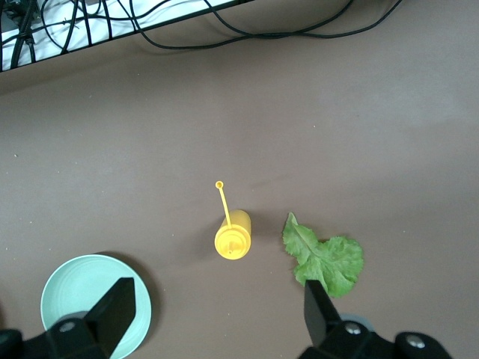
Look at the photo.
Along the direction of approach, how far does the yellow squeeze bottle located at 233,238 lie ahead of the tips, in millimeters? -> Roughly 199 mm.
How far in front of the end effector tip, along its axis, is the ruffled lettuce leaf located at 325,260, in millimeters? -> Roughly 327 mm ahead of the tips.
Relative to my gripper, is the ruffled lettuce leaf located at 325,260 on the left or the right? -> I'd say right.
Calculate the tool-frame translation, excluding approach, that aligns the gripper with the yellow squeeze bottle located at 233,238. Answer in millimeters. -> Shift 3 mm to the right and 36 mm down.
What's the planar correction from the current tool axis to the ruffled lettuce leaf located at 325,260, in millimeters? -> The in-plane displacement from the gripper axis to the ruffled lettuce leaf located at 325,260 amounts to 160 mm to the right and 119 mm down.
